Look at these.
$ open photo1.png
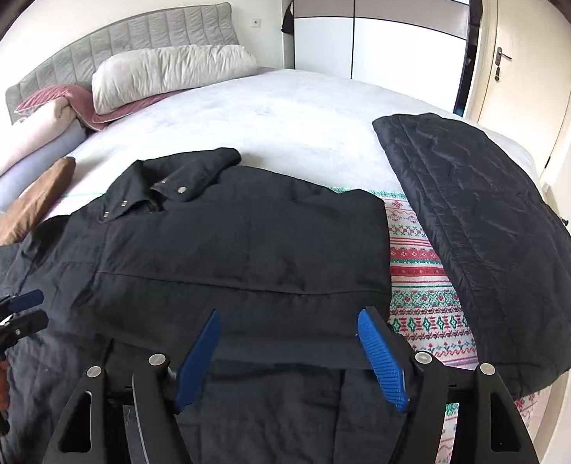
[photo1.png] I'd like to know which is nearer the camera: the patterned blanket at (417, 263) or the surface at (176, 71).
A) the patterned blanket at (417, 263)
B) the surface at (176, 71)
A
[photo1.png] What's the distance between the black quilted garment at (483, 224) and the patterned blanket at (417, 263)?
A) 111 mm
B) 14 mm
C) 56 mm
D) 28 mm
A
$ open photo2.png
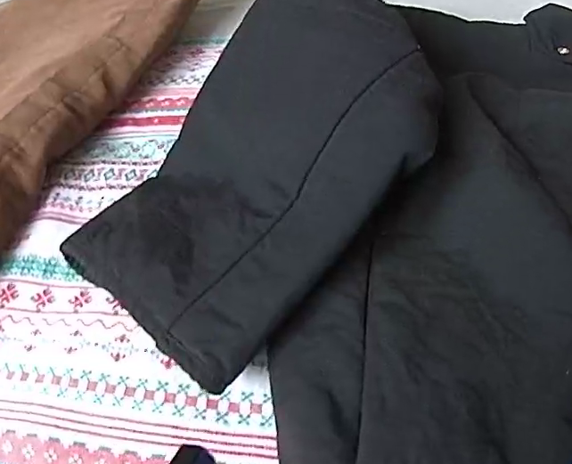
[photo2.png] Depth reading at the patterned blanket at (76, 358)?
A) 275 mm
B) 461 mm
A
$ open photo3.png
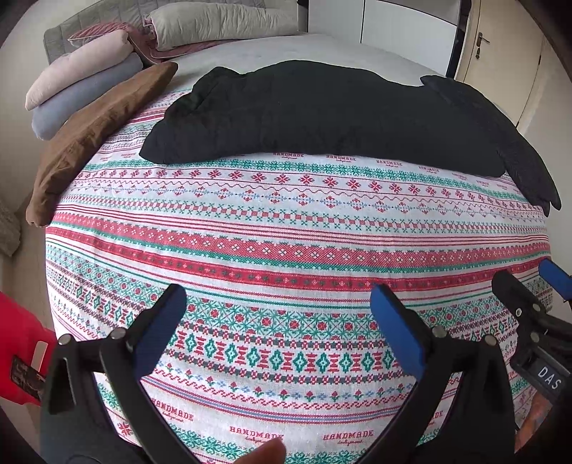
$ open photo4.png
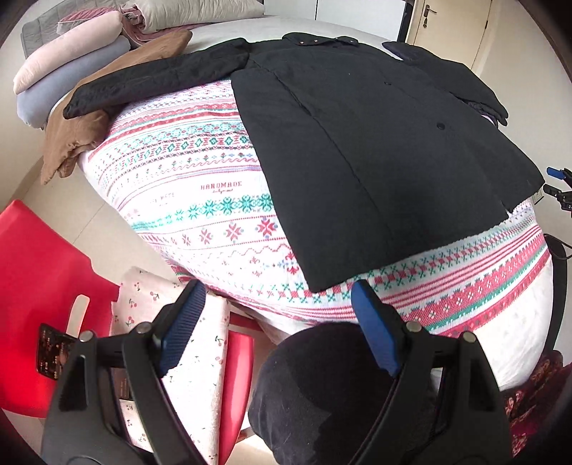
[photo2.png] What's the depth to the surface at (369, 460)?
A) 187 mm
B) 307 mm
A
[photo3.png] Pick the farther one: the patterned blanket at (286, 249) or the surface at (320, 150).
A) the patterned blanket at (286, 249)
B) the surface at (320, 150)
B
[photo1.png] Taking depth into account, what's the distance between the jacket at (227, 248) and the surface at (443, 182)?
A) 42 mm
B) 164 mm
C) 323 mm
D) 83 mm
C
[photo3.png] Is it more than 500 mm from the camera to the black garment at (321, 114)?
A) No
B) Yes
A
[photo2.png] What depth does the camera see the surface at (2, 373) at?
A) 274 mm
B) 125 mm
A
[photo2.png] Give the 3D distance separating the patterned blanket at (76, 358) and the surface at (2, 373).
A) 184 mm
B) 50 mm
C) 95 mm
B
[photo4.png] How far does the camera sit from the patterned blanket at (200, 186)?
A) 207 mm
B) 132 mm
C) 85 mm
A
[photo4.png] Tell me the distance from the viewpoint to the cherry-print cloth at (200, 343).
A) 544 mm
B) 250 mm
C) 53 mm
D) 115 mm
B
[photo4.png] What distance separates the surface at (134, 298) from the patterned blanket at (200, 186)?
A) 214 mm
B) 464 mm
A
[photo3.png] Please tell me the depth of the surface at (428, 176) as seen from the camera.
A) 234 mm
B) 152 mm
A
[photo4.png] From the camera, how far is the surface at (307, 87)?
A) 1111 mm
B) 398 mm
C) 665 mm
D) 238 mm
D
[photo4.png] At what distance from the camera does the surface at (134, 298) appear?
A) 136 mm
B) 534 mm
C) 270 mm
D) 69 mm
C
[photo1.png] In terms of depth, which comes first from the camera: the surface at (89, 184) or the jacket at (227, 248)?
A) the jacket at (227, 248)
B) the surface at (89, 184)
A
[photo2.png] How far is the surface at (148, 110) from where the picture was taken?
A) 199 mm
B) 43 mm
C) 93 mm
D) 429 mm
D
